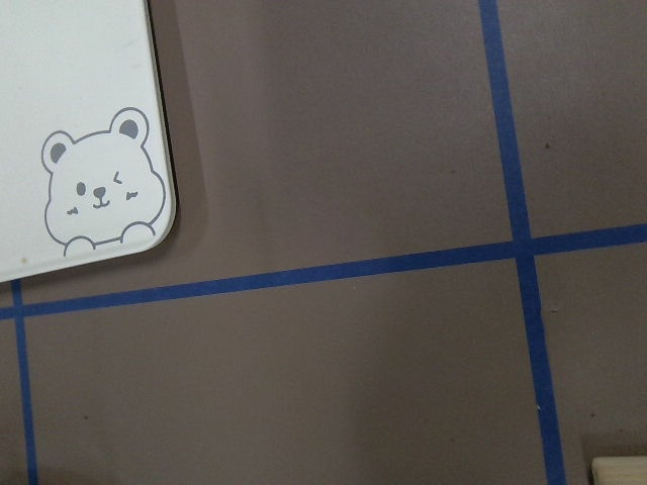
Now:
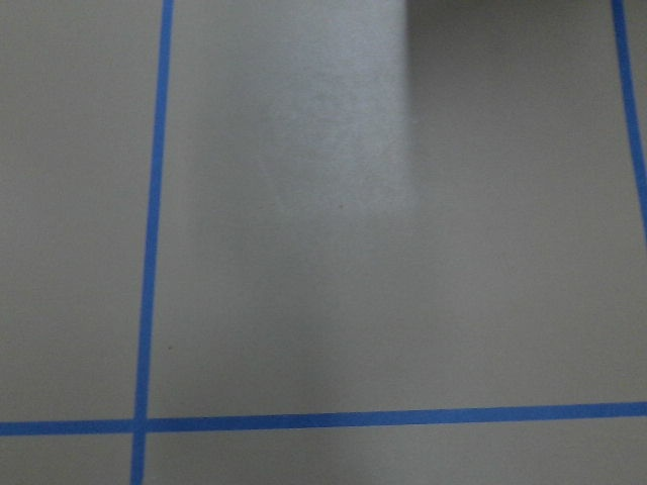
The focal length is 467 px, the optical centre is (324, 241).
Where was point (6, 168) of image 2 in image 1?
out of view
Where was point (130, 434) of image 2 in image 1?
[510, 261]
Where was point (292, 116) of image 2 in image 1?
out of view
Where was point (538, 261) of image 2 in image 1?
out of view
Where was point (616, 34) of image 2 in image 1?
out of view
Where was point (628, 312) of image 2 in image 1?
out of view
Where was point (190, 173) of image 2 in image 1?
out of view
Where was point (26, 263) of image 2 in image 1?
[330, 79]
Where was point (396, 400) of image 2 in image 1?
out of view
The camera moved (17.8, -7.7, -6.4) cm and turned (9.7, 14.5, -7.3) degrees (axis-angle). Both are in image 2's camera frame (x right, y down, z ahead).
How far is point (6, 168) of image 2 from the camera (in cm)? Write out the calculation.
Match in image 1: out of view, so can't triangulate
Depth by eye: about 40.2 cm
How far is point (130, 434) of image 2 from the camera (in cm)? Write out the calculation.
Match in image 1: (510, 261)
Lens distortion: small
Without the rotation = (510, 261) rotated by (-9.7, -14.5, 7.3) degrees = (377, 353)
Parallax in x = 377 - 130 = 247 px
Pixels from centre = 377 - 324 = 53 px
Depth = (focal length * move right - pixels from centre * move ahead) / parallax = (467 * 17.8 - 53 * (-6.4)) / 247 = (8312.6 - (-339.2)) / 247 = 8651.8 / 247 = 35.0 cm
